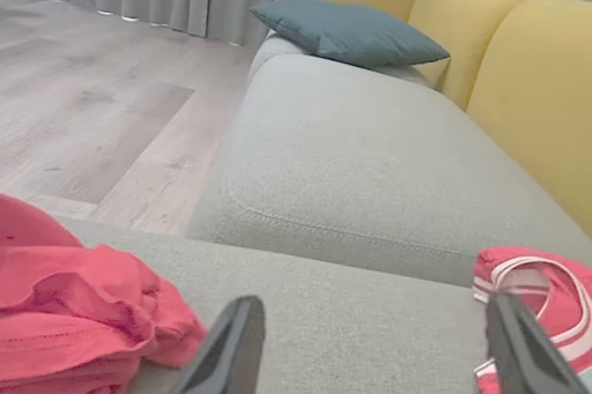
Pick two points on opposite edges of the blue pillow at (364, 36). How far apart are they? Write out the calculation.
Real size ≈ 64.7 cm
Endpoints: (251, 9), (448, 56)
Size in the image = √((448 − 251)² + (56 − 9)²) = 203 px
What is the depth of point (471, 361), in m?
0.38
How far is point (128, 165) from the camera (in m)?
1.47
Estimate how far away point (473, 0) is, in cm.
180.7
